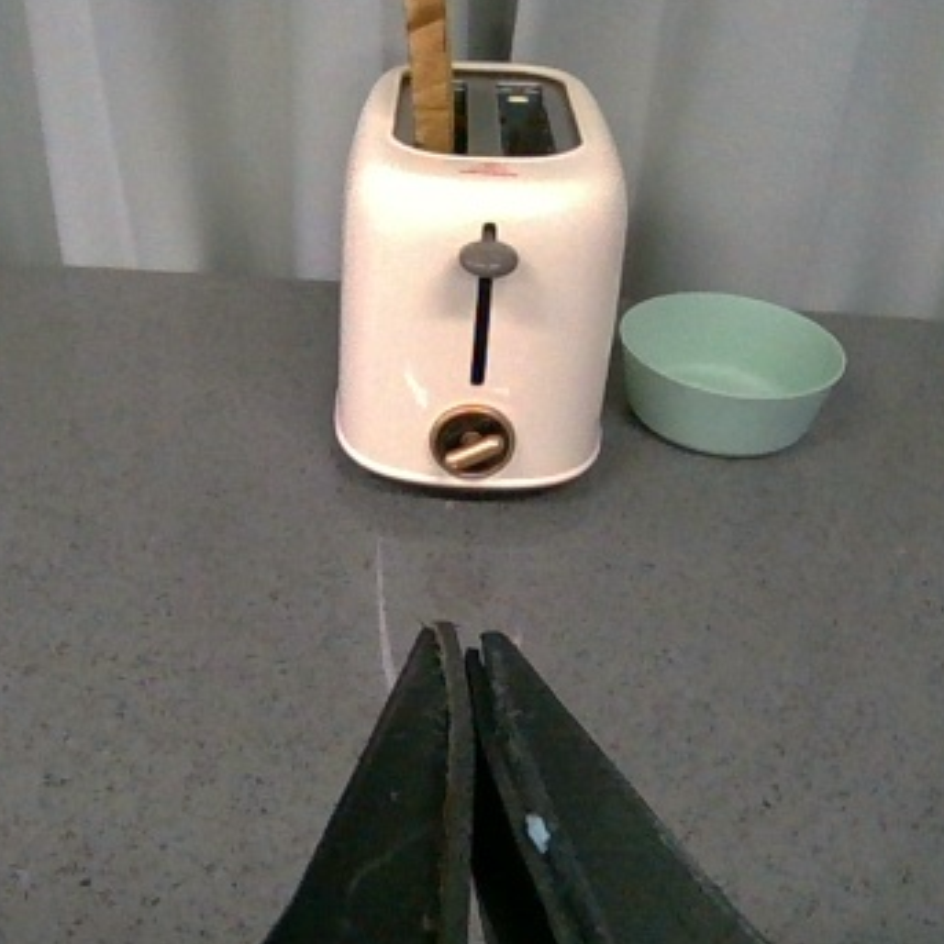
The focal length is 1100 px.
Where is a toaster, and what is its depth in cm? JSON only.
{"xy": [483, 249], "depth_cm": 44.7}
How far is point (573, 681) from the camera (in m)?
0.442
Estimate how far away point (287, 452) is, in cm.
58.2
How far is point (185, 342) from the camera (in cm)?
69.4
